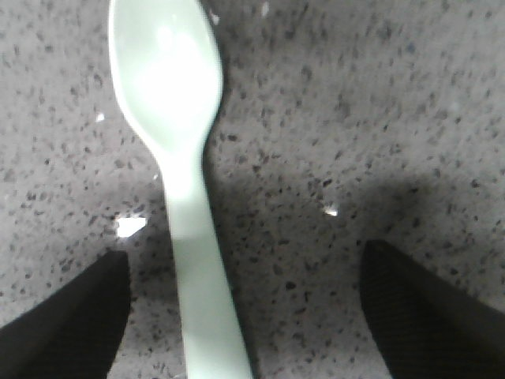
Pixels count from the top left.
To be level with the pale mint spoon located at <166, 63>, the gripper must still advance 0.018 m.
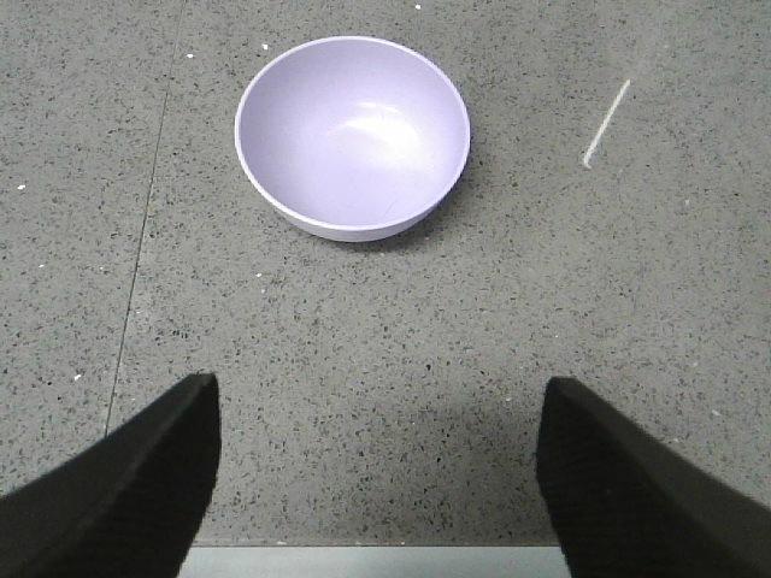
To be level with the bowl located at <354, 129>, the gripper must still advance 0.297 m.
